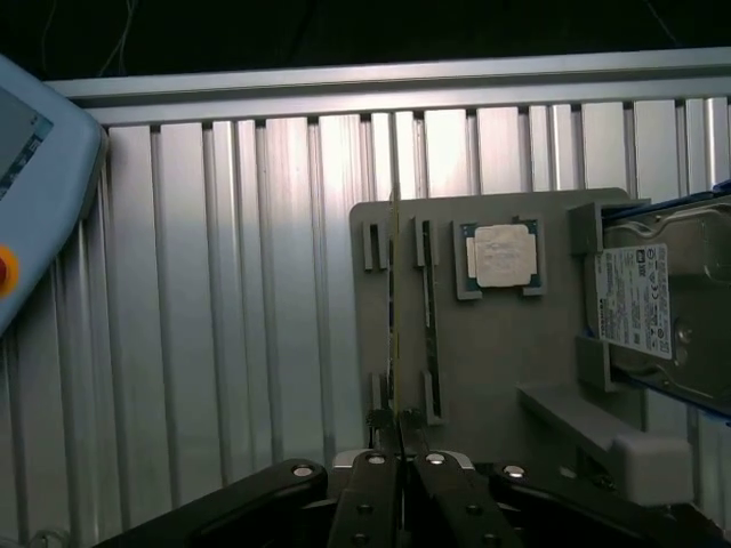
The z-distance from the camera to the pendant at (40, 170) is 30.3 cm.
The surface at (59, 411) has a depth from the camera of 34.0 cm.
In camera coordinates, the surface at (649, 58) has a depth of 33.7 cm.
In camera coordinates, the surface at (489, 67) has a depth of 33.7 cm.
Measured from the camera, the closer of the surface at (46, 186) and the surface at (707, 223) is the surface at (707, 223).
Of the surface at (353, 517) and the surface at (479, 353), the one farther from the camera is the surface at (479, 353).
